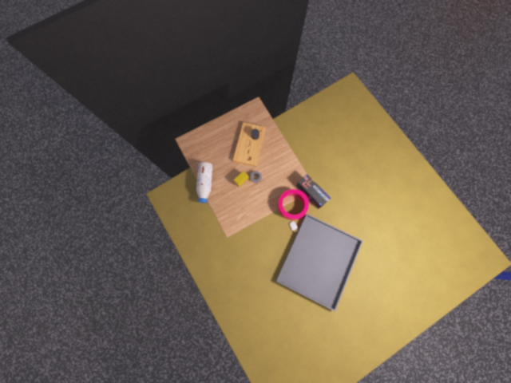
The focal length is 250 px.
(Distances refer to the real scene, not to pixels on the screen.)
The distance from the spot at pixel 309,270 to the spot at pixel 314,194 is 26 cm.
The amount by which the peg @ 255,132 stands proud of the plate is 3 cm.
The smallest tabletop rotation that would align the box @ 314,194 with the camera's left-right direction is 48 degrees.
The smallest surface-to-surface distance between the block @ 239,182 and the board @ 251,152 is 4 cm.
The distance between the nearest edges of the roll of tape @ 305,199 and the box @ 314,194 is 1 cm.
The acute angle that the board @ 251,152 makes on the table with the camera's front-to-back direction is 14 degrees.
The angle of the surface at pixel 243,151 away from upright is 87 degrees.
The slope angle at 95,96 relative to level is 90 degrees.
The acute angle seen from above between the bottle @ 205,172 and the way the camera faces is 3 degrees.
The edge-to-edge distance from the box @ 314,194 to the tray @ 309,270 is 4 cm.
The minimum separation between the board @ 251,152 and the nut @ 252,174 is 2 cm.
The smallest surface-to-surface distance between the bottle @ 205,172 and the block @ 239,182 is 8 cm.
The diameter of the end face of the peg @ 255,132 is 3 cm.
